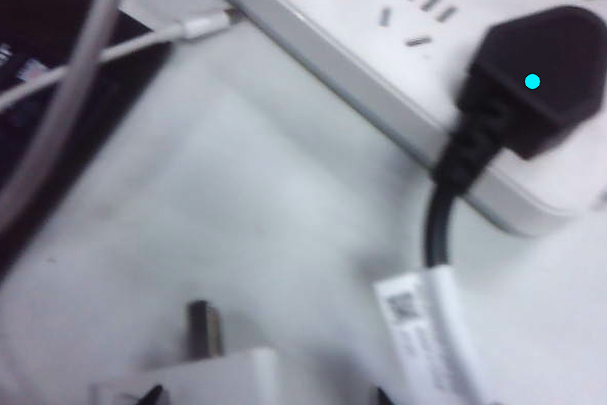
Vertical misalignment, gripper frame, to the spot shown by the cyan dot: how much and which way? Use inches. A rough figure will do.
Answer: Up 2 inches.
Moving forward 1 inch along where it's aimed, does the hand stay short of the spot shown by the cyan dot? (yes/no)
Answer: Yes.
